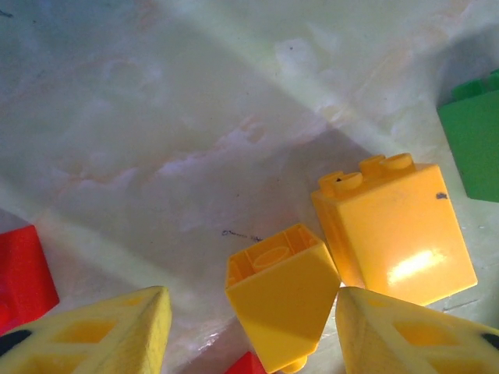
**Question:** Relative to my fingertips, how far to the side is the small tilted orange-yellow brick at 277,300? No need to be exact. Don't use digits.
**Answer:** seven millimetres right

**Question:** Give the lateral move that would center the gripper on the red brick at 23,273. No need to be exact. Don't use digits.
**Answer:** seventy-seven millimetres left

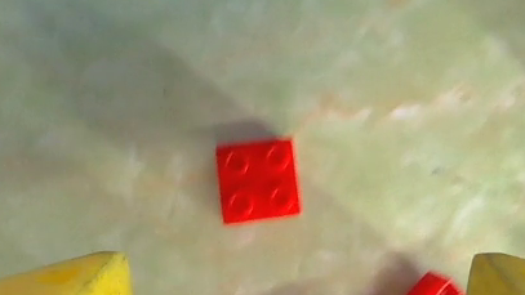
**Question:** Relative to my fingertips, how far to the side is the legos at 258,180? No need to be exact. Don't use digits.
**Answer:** sixteen millimetres left

